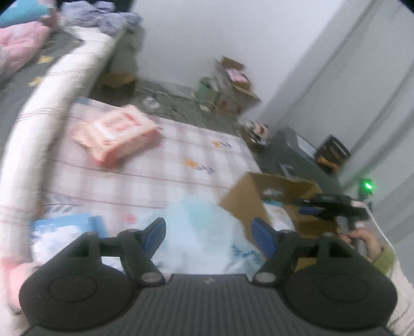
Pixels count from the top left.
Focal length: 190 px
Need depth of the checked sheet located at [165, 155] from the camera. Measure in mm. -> 446 millimetres
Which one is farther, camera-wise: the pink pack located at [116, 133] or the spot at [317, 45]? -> The spot at [317, 45]
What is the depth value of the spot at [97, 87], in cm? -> 100.6 centimetres
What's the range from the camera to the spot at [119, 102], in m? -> 1.148 metres
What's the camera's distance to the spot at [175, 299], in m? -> 0.048 metres
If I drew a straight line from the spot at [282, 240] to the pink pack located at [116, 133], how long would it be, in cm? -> 36.1 centimetres
